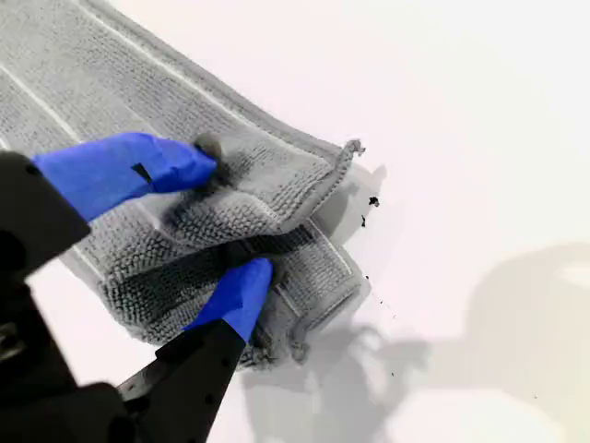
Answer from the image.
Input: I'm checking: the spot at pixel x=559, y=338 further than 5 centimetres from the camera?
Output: yes
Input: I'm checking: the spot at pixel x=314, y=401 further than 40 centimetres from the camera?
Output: no
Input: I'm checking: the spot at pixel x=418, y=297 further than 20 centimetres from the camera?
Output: no
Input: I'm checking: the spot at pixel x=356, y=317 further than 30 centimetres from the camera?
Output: no
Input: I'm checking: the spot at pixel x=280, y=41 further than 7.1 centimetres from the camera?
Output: yes
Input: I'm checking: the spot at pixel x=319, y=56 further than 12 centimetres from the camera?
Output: yes
